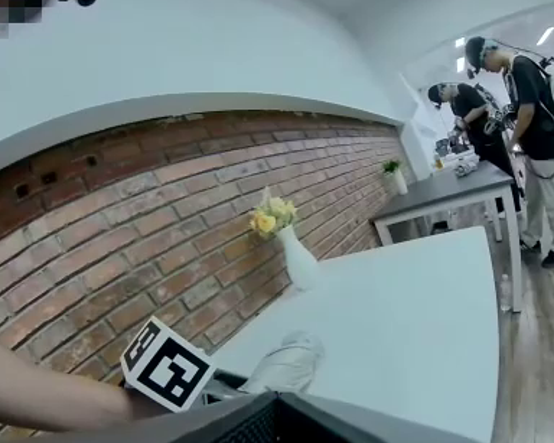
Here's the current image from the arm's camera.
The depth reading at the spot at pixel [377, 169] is 61.8 in.
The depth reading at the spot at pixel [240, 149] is 31.7 in.
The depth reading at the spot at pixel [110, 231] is 18.5 in.
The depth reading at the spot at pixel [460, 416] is 4.4 in.
